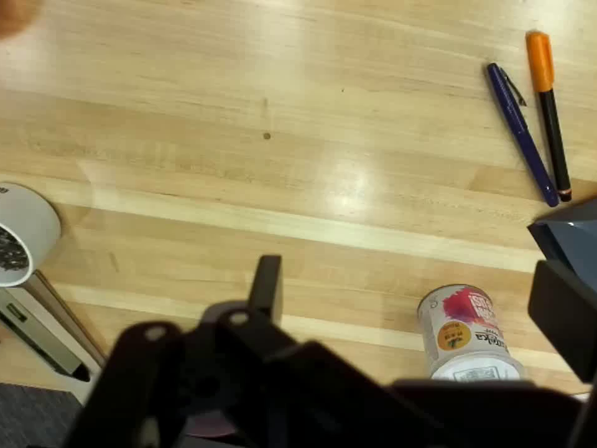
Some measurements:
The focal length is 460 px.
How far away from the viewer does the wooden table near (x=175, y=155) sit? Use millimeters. 391 millimeters.
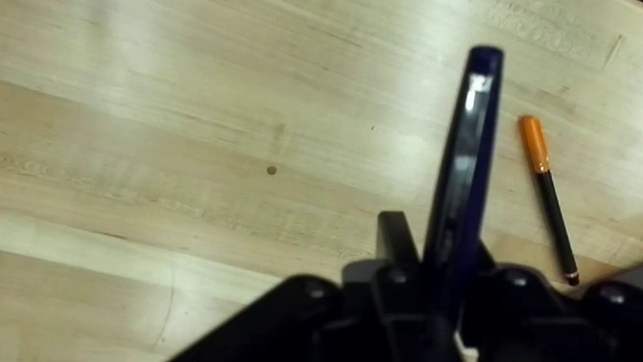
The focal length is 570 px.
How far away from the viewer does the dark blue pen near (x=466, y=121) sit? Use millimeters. 124 millimeters.
